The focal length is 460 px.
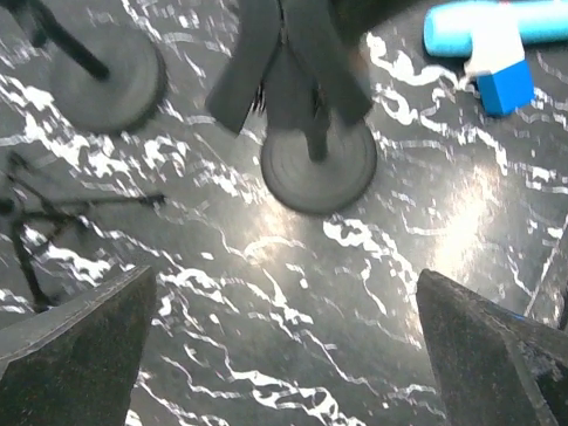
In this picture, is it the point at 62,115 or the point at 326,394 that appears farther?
the point at 62,115

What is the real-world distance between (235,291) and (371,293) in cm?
12.7

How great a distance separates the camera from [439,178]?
43.3cm

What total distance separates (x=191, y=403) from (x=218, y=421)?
0.03 meters

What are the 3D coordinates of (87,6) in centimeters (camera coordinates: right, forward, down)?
(-20.4, 47.9, -21.4)

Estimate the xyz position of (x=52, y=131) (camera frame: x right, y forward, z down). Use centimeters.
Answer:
(-23.4, 46.5, -8.2)

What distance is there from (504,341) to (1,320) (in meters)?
0.48

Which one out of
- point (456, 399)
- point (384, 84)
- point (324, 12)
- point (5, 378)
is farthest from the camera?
point (384, 84)

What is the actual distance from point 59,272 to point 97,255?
42 mm

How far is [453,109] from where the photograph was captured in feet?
1.44

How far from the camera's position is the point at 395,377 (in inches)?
16.31

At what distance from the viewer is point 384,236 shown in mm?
430

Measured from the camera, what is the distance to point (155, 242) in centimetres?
44.4

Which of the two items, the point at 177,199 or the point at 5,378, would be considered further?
the point at 177,199

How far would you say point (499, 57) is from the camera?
39.5 centimetres

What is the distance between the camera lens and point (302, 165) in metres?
0.44

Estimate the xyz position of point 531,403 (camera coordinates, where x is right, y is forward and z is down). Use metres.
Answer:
(0.044, 0.079, 0.034)

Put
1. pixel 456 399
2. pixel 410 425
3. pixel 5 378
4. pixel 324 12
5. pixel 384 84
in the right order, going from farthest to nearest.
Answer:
pixel 384 84
pixel 410 425
pixel 324 12
pixel 456 399
pixel 5 378

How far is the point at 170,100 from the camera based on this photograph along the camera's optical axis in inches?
18.13

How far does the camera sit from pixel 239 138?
45.1cm

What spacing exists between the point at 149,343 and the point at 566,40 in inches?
19.54

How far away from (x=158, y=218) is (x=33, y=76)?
201mm

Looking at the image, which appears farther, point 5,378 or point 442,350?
point 442,350
